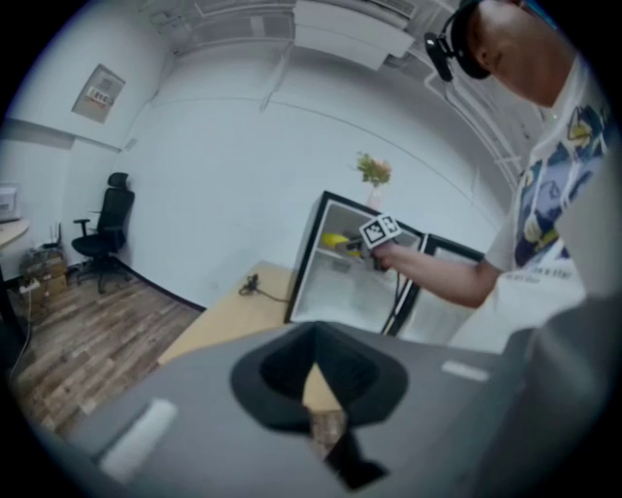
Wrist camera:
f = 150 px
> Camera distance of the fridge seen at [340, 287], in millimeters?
Roughly 682 mm.
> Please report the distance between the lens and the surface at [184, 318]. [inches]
Close to 40.4 in.
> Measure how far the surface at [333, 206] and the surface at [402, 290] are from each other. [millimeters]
Somewhere around 400 mm.
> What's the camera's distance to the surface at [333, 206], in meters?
0.452 m.
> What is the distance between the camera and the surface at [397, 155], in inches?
Estimated at 44.9 in.
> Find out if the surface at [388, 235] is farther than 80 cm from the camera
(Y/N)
N
